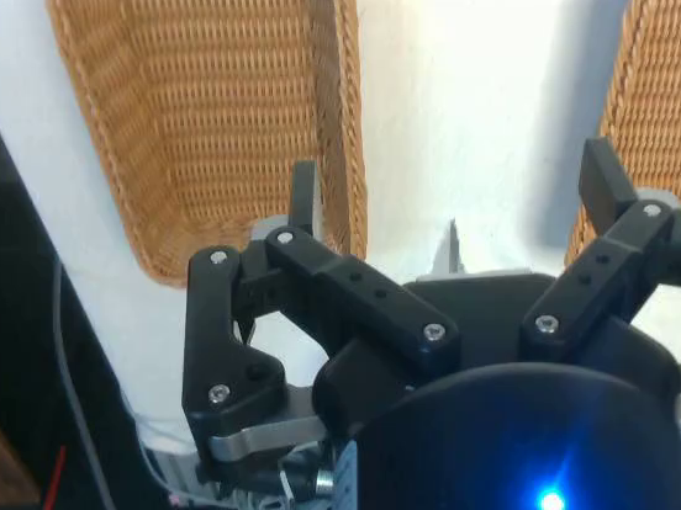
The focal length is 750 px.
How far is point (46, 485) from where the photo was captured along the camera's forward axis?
1.186 metres

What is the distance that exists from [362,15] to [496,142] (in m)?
0.163

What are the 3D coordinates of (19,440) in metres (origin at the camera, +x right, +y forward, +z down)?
(-0.482, 1.145, 0.279)

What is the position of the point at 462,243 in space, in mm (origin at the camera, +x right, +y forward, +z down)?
(117, 722, -11)

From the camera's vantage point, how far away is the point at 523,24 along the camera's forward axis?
1.853 feet

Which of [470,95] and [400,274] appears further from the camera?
[400,274]

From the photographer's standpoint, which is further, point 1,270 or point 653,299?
point 1,270

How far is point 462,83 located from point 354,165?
113 millimetres

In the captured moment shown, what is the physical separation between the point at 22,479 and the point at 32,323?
227 mm

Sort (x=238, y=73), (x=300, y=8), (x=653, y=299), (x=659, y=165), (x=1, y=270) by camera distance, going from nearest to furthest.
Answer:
(x=300, y=8) → (x=238, y=73) → (x=659, y=165) → (x=653, y=299) → (x=1, y=270)

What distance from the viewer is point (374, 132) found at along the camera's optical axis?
0.632m

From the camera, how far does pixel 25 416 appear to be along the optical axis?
115.8 centimetres

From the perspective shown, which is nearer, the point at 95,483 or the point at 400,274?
the point at 400,274

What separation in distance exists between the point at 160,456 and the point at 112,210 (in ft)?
1.432

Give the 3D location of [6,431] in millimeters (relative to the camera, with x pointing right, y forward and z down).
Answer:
(-488, 1117, 260)

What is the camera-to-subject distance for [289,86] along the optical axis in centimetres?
59.1

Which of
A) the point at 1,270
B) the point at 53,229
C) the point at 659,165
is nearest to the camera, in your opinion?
the point at 659,165

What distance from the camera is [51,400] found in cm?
120.8

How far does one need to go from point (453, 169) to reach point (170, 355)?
0.393 metres

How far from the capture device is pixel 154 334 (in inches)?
32.36

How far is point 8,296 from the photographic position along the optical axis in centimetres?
109.9

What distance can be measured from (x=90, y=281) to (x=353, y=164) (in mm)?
338

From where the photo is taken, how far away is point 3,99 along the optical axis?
61.7 centimetres
